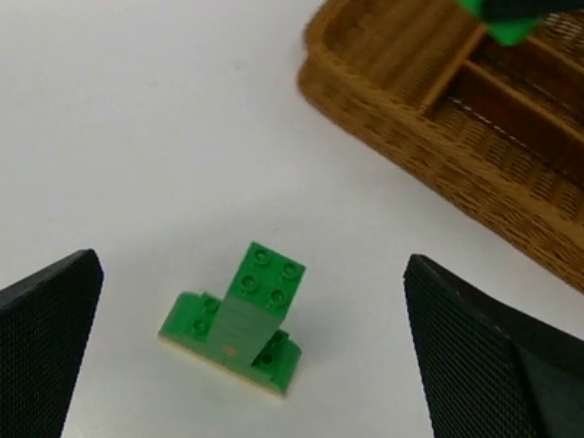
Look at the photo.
Question: Which one's nearer, the spot at pixel [516, 89] or the spot at pixel [447, 353]?
A) the spot at pixel [447, 353]
B) the spot at pixel [516, 89]
Answer: A)

Question: Estimate the real-world distance between the spot at pixel [447, 353] and the spot at pixel [310, 192].
A) 360 mm
B) 696 mm
Answer: A)

Question: Please tell me the depth of the spot at pixel [542, 229] as seen from the camera.
A) 897 mm
B) 466 mm
Answer: B)

